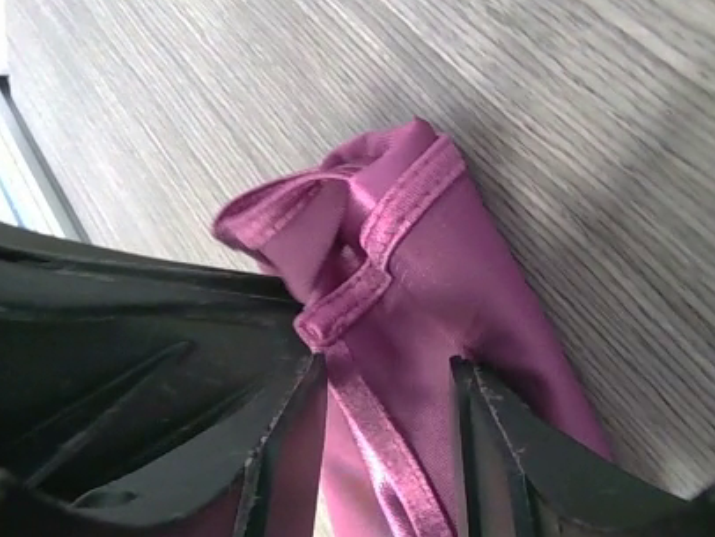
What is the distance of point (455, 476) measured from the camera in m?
0.14

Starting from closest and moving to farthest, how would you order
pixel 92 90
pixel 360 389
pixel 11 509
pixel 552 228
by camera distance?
1. pixel 11 509
2. pixel 552 228
3. pixel 360 389
4. pixel 92 90

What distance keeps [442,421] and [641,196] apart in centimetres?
6.3

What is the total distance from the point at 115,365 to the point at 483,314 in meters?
0.08

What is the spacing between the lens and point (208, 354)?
0.16 meters

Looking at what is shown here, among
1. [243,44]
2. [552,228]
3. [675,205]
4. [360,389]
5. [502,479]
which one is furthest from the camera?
[243,44]

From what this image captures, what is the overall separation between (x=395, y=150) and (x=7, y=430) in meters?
0.10

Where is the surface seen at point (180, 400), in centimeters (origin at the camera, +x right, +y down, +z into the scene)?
(-3.9, 3.0, 15.6)

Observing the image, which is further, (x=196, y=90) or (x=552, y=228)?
(x=196, y=90)

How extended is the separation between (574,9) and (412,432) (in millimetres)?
89

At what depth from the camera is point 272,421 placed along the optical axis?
0.10m

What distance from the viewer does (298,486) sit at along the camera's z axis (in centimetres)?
11.1

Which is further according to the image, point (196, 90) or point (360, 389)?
point (196, 90)

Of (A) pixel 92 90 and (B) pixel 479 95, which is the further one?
(A) pixel 92 90

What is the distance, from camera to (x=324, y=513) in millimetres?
240

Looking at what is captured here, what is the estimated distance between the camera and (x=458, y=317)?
136 mm

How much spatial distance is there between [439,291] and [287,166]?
0.08 m

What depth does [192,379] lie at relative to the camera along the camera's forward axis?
15.7cm

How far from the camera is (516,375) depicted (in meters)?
0.13

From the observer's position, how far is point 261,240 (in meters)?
0.16

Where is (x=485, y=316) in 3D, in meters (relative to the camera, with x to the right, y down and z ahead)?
(0.025, 0.009, 0.133)

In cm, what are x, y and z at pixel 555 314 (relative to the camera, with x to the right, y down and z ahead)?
(4.0, 0.9, 13.5)

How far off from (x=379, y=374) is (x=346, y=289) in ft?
0.07
